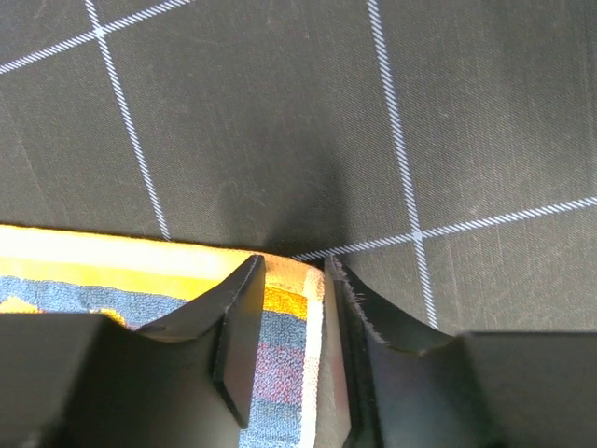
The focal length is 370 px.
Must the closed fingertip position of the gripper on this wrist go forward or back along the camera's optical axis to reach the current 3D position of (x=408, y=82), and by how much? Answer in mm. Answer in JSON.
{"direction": "back", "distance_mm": 19}

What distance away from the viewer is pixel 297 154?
143mm

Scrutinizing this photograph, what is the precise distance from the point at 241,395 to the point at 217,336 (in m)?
0.03

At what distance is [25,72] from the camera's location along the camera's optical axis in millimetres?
153

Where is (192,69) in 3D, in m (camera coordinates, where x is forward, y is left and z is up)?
(0.141, 0.042, 0.060)

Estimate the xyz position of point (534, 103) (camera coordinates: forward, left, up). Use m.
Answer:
(0.125, -0.081, 0.042)

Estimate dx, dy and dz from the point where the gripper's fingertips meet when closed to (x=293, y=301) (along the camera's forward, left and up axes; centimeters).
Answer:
(0.9, 0.0, -1.5)

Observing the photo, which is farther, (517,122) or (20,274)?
(20,274)

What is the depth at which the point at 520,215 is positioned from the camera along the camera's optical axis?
0.14 meters

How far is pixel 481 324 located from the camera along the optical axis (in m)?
0.15

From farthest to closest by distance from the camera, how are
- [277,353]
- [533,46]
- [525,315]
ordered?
1. [277,353]
2. [525,315]
3. [533,46]

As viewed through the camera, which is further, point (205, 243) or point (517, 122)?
point (205, 243)

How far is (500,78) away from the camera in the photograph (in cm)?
12.5

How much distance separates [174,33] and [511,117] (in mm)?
128

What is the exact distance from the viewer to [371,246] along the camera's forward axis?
14.7cm

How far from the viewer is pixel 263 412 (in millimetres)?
176

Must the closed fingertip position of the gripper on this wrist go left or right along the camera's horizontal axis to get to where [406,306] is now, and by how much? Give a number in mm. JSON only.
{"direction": "right", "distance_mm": 47}

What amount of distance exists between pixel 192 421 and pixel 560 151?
0.14m

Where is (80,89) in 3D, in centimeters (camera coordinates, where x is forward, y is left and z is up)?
(15.1, 9.1, 5.6)

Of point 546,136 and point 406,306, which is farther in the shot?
point 406,306

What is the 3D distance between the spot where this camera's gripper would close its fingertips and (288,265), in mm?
5

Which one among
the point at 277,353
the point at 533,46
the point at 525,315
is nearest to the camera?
the point at 533,46

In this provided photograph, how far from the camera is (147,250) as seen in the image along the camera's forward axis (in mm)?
163

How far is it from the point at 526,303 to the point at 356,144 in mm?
92

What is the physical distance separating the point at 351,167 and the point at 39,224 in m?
0.15

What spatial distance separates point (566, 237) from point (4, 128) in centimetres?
23.7

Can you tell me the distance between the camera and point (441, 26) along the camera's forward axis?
12.4 cm
